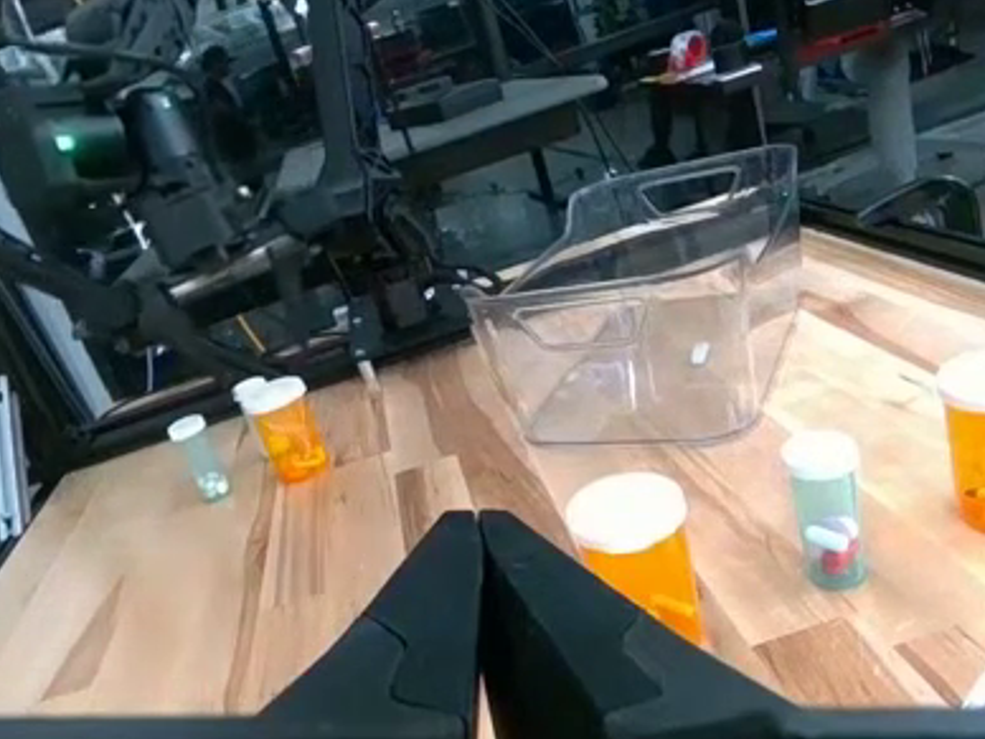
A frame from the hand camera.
Question: Is it a move to the right to line the TCP up with the pale teal bottle at pixel (823, 450)?
Answer: yes

Question: Give the lateral move that would center the gripper on the white cap at pixel (625, 511). (Unit: m) Tell me briefly.
Answer: 0.073 m right, approximately.

